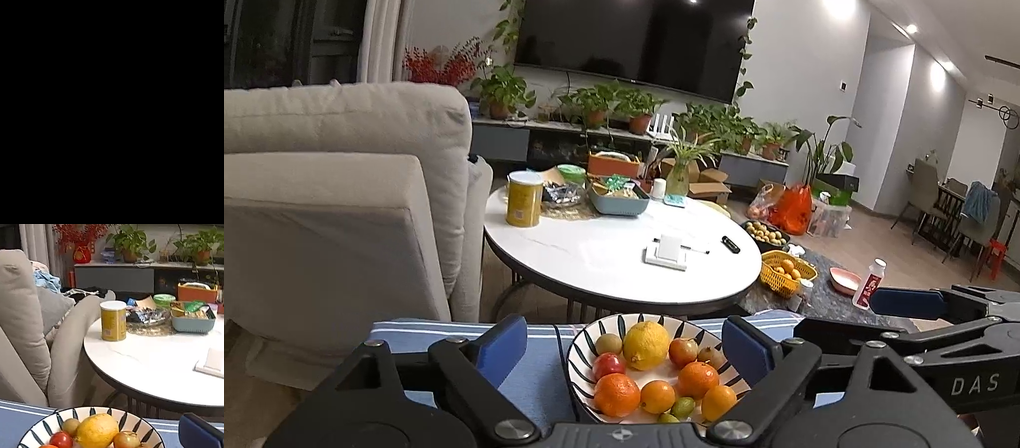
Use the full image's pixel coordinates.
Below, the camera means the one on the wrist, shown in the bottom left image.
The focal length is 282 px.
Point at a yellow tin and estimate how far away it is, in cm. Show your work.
Position in the image: (113, 320)
Edge pixels: (113, 300), (113, 341)
Size in pixels = 341 - 300 = 41 px
Physical size ≈ 13.8 cm
Depth = focal length × physical size / size in pixels = 282 × 13.8 / 41 = 94.9 cm
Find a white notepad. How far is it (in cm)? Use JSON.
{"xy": [212, 365], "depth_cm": 70.7}
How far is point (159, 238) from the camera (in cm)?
229.1
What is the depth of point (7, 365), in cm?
58.7
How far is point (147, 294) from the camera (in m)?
2.315
